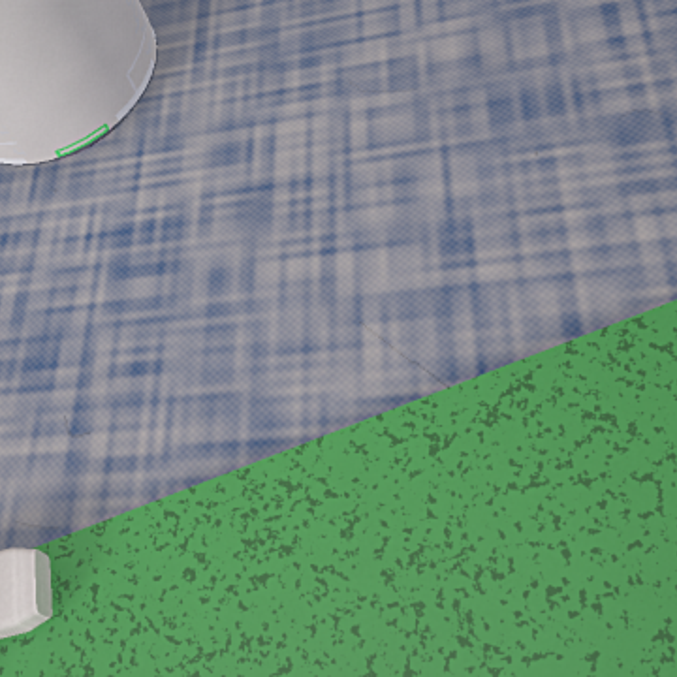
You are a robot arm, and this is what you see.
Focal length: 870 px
### How far must the end effector travel sideways and vertically to aim directly at the surface at 627,151? A rough figure will do.
right 9 centimetres, then up 5 centimetres

### What's the fingertip-to-target distance if the target is the surface at 83,380? A rough figure will do.
around 15 centimetres

### What is the projected distance from the fingertips to the surface at 627,151 along the approach direction? A rough figure will do.
around 14 centimetres

